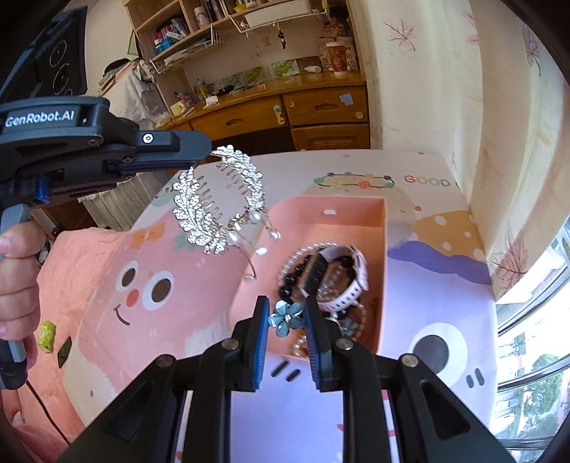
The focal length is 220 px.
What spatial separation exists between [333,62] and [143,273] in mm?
1051

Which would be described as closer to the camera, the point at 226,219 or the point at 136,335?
the point at 136,335

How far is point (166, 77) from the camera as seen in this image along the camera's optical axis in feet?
3.078

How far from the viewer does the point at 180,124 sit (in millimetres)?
903

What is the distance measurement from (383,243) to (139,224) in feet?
1.639

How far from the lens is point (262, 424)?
0.488 feet

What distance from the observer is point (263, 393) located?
6.65 inches

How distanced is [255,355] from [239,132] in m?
1.017

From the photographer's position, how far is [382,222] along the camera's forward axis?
0.234 metres

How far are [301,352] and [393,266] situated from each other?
0.433 feet

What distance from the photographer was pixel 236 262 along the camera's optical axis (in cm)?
27.9

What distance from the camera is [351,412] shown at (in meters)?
0.046

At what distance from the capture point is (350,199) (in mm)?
235

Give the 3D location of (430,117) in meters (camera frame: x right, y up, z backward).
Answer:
(0.266, 0.235, -0.283)

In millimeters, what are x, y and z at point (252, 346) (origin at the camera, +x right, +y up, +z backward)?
(-13, -39, -78)

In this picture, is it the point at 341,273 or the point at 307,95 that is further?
the point at 307,95

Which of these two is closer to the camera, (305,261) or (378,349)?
(378,349)

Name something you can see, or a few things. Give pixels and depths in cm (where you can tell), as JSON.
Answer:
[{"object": "white watch band", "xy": [361, 272]}, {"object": "silver leaf-shaped hair comb", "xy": [217, 203], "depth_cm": 38.1}, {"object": "pink box", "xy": [356, 210], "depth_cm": 24.4}, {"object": "green wrapper", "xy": [46, 334]}, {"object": "blue flower clip", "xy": [287, 317], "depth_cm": 12.4}]
